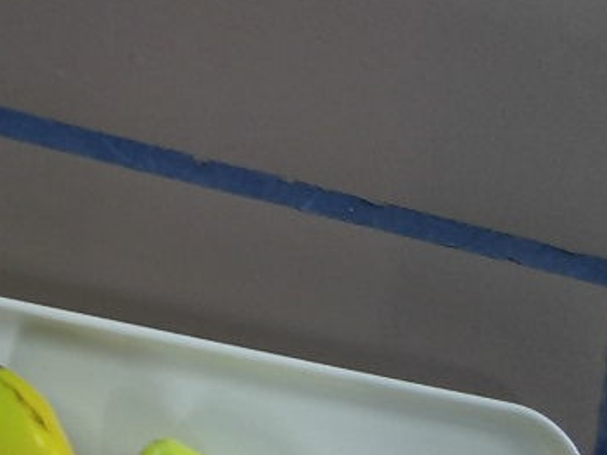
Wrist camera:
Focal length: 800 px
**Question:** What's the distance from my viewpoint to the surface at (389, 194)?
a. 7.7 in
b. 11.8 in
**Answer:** b. 11.8 in

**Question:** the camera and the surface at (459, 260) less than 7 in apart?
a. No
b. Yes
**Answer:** a. No

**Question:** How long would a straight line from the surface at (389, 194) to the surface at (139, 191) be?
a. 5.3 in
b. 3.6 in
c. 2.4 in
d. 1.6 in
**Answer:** b. 3.6 in

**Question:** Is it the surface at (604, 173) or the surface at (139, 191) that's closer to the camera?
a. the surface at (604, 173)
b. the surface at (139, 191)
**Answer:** b. the surface at (139, 191)

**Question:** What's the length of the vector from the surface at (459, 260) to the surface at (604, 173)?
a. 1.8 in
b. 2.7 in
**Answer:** b. 2.7 in

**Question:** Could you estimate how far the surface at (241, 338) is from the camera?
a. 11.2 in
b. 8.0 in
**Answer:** a. 11.2 in

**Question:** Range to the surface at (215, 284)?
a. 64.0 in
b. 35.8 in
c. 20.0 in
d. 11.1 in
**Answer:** d. 11.1 in

